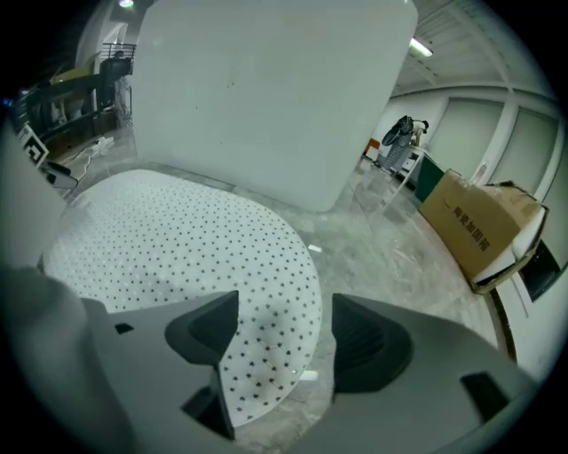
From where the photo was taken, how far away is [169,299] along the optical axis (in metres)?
0.13

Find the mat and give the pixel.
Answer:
(169,239)

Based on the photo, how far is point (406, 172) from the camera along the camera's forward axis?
6.935ft

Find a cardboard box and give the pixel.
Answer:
(475, 222)

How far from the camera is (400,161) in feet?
7.13
